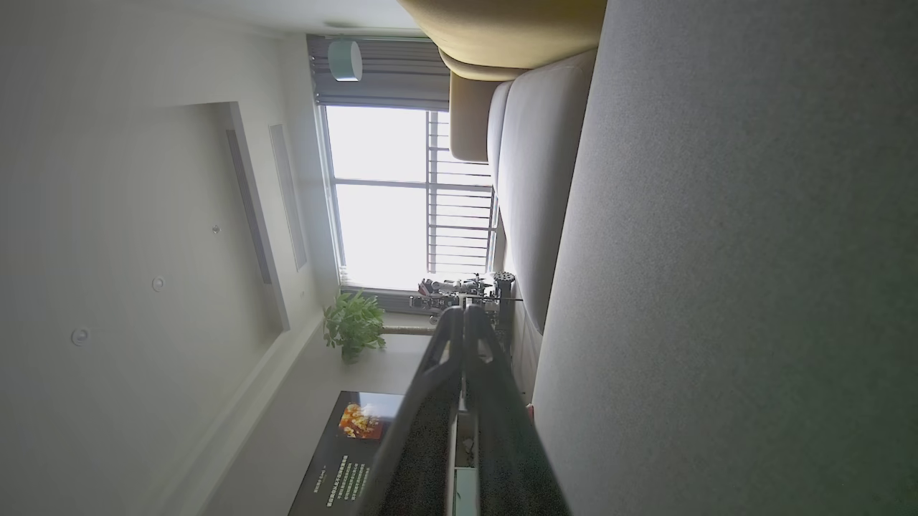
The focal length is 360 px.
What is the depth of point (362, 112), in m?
3.607
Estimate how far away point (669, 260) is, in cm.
19.7
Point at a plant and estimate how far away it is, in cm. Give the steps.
Pixel: (355, 312)
Edge pixels: (352, 293), (355, 360)
Size in pixels = √((355 − 352)² + (360 − 293)²) = 67 px
Actual size ≈ 69.7 cm
Distance = focal length × actual size ÷ size in pixels = 360 × 69.7 ÷ 67 = 374.5 cm
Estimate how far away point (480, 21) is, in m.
0.512
